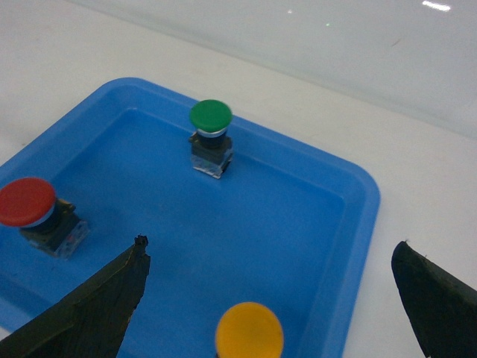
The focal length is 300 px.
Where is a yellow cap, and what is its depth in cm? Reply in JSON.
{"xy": [250, 331], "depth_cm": 16.6}
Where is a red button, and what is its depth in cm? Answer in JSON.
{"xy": [26, 202], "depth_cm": 20.4}
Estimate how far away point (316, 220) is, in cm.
29.6
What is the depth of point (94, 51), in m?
0.436
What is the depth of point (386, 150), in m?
0.366
